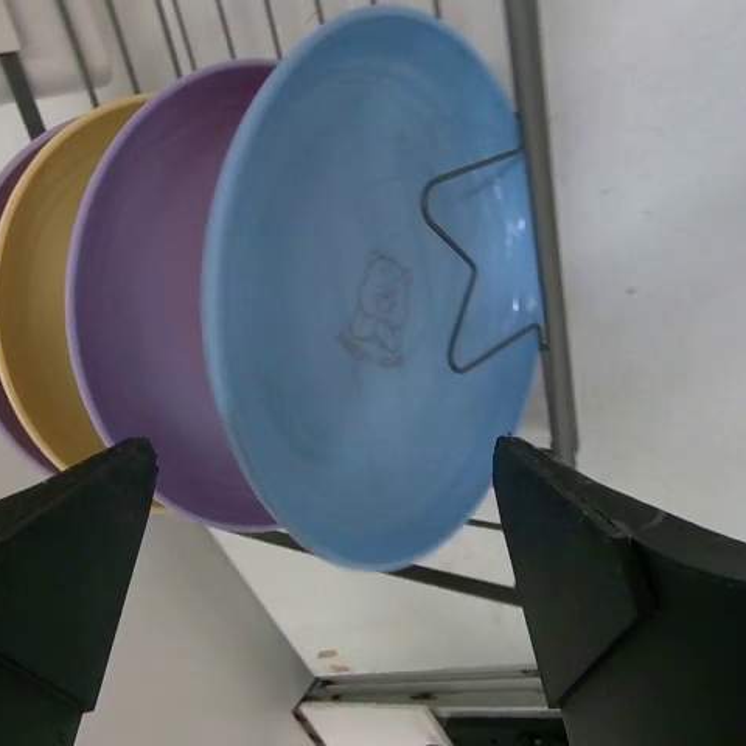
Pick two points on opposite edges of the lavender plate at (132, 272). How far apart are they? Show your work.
True size ~ 15.0 cm
Opposite edges: (170, 87), (170, 507)
Apparent size = 507 - 87 = 420 px
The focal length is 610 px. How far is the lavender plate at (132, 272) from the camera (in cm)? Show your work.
Distance from the camera = focal length * true size / apparent size = 610 * 15.0 / 420 = 21.8 cm
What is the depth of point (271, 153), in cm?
17.5
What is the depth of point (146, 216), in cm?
22.1
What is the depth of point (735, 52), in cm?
22.9
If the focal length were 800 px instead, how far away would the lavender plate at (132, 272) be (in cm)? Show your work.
Distance from the camera = focal length * true size / apparent size = 800 * 15.0 / 420 = 28.6 cm
